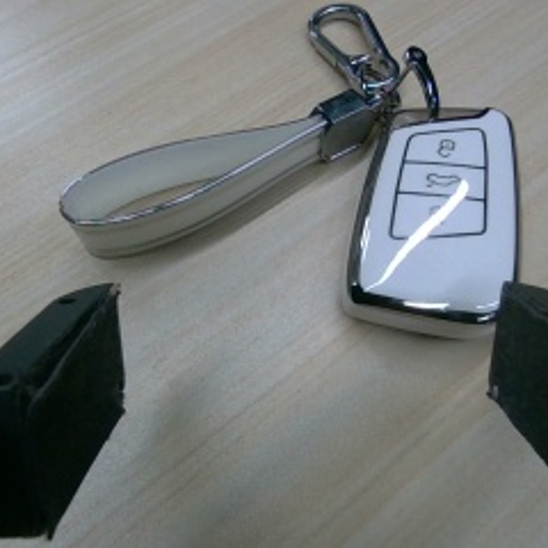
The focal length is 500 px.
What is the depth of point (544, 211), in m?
0.138
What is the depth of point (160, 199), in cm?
14.4
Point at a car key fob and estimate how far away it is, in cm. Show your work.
Position in the image: (432, 263)
Edge pixels: (358, 207), (517, 230)
Size in the image = √((517 − 358)² + (230 − 207)²) = 161 px
Real size ≈ 3.8 cm
Distance from the camera = focal length × real size / size in the image = 500 × 3.8 / 161 = 11.8 cm
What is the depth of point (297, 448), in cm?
11.2
